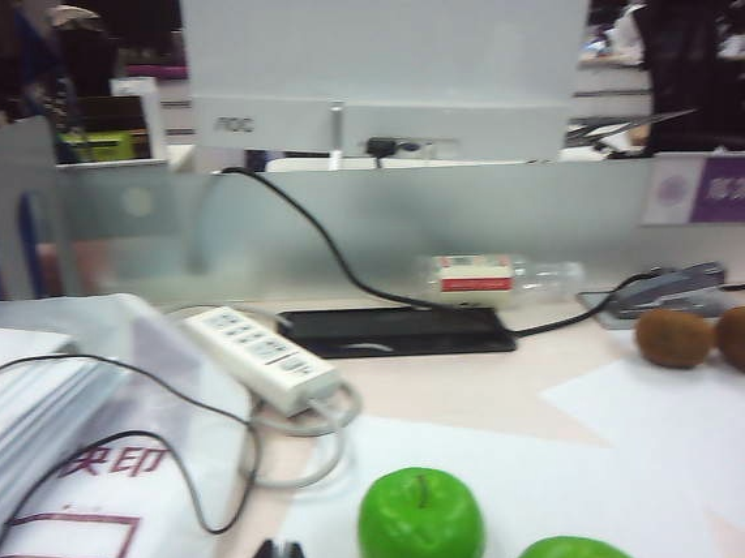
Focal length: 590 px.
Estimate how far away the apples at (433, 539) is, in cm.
34.7
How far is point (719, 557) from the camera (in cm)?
39.7
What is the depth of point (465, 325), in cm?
66.5
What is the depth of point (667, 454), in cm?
48.8
